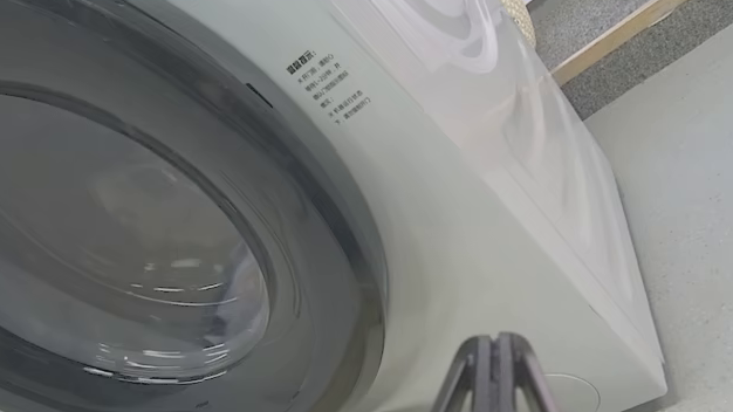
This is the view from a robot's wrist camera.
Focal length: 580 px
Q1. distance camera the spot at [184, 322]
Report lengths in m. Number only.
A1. 0.616

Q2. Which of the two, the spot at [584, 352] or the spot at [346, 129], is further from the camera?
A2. spot at [584, 352]

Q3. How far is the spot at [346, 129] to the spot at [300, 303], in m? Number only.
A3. 0.152

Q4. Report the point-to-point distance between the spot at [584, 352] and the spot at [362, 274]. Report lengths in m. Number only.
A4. 0.239

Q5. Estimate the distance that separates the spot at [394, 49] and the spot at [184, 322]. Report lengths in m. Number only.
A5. 0.365

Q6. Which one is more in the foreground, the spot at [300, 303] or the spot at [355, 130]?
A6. spot at [355, 130]

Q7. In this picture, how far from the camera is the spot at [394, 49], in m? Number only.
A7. 0.405

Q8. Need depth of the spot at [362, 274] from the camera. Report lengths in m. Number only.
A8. 0.433

